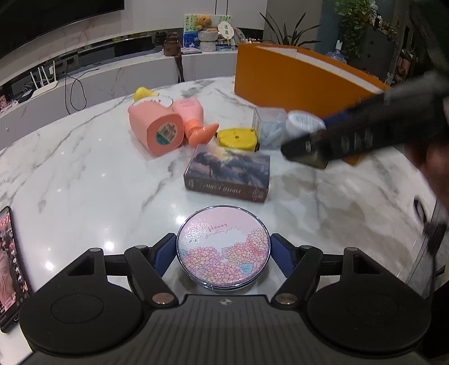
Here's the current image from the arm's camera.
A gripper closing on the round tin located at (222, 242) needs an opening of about 7 centimetres.
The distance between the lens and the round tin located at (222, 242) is 15 centimetres.
